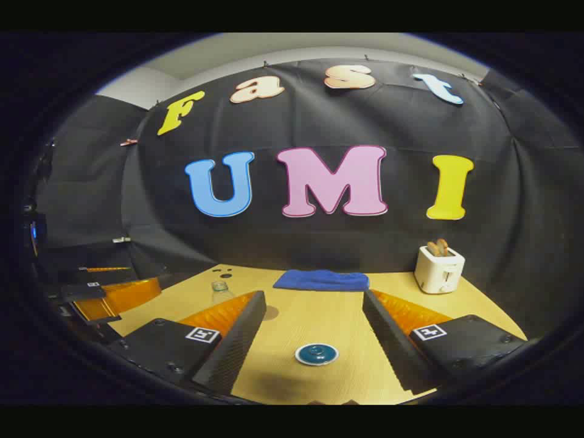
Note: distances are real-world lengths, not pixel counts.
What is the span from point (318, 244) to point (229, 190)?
0.449 meters

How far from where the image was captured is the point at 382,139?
0.605 meters

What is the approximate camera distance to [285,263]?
0.822 meters

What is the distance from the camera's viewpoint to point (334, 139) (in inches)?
25.92

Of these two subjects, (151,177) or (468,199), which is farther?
(151,177)

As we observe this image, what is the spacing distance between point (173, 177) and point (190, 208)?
0.227 metres

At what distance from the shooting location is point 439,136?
20.51 inches

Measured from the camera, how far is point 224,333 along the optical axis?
82mm

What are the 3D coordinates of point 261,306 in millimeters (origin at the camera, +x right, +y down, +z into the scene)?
(-25, 78, 139)

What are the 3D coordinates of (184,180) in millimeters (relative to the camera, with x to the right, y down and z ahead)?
(-534, -216, 840)

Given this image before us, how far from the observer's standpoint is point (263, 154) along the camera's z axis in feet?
2.421

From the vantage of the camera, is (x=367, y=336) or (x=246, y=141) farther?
(x=246, y=141)

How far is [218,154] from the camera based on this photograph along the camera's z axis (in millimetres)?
778

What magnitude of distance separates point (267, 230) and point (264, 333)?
1.507 feet

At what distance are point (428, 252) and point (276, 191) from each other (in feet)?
2.106

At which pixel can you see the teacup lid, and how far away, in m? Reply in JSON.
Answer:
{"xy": [316, 354], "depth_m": 0.340}

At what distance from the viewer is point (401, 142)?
582 millimetres

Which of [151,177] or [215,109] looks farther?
[151,177]
